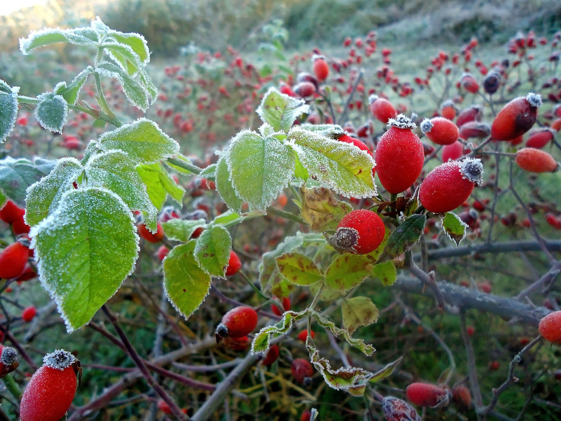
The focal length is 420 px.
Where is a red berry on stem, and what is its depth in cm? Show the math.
Pixel: (398, 155)
Edges: (395, 193), (403, 114)
Apparent size = √((403 − 395)² + (193 − 114)²) = 79 px
True size ≈ 2.1 cm
Depth = focal length × true size / apparent size = 420 × 2.1 / 79 = 11.2 cm
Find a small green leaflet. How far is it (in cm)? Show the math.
Pixel: (84, 251)
Edges: (68, 330), (99, 188)
Apparent size = √((99 − 68)² + (330 − 188)²) = 145 px
True size ≈ 3.0 cm
Depth = focal length × true size / apparent size = 420 × 3.0 / 145 = 8.7 cm
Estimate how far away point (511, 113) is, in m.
0.15
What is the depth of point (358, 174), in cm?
10.5
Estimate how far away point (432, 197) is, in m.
0.10
